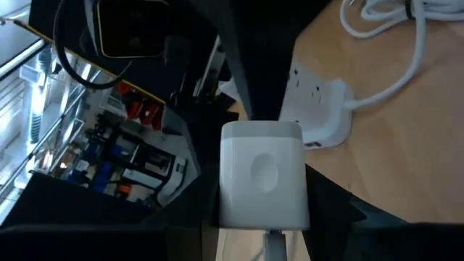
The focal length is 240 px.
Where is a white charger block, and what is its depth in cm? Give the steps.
Location: (262, 172)
Endpoints: (264, 121), (264, 228)
Size in the image = 228 − 121 = 107 px
Physical size ≈ 3.8 cm
Distance from the camera = focal length × physical size ÷ size in the image = 240 × 3.8 ÷ 107 = 8.5 cm
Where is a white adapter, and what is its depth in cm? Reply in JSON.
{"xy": [315, 108], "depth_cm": 26.0}
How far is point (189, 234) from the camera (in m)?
0.051
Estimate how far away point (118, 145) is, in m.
2.957
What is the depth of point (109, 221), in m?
2.737
